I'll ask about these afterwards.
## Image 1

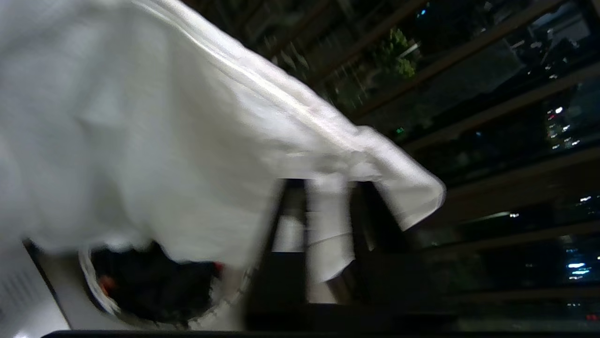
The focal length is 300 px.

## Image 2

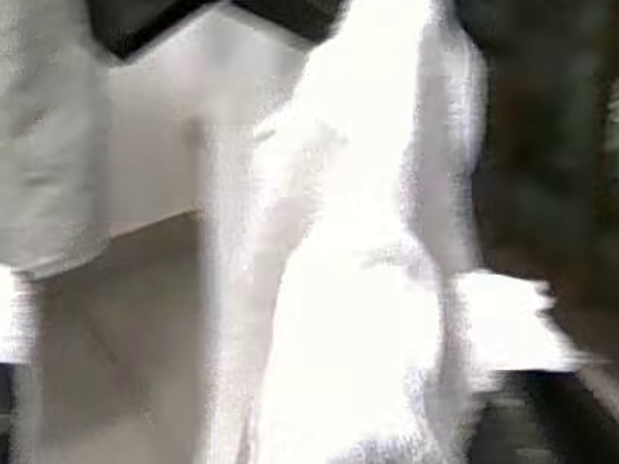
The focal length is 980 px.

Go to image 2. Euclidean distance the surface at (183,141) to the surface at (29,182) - 25.2 inches
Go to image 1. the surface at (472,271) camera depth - 27.8 inches
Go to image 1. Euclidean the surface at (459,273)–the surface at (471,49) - 20.0 inches
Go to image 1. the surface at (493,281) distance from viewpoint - 27.0 inches
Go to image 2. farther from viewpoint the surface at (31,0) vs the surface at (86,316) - The surface at (86,316)
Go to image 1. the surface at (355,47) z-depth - 28.7 inches
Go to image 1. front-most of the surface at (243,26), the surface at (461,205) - The surface at (461,205)
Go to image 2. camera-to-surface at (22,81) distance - 35.0 inches
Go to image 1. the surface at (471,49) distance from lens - 24.0 inches
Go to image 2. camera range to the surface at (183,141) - 61.9 inches
